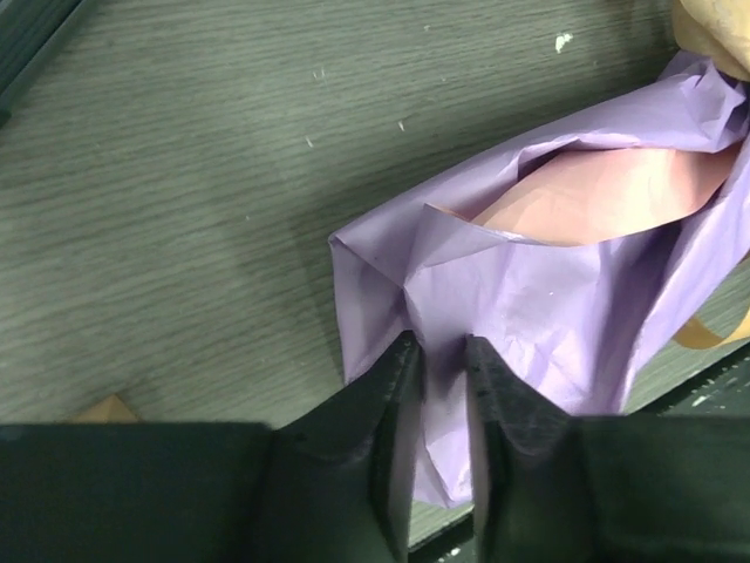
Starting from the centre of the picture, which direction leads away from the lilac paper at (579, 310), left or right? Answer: left
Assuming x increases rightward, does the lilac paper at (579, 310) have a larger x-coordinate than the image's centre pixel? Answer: yes
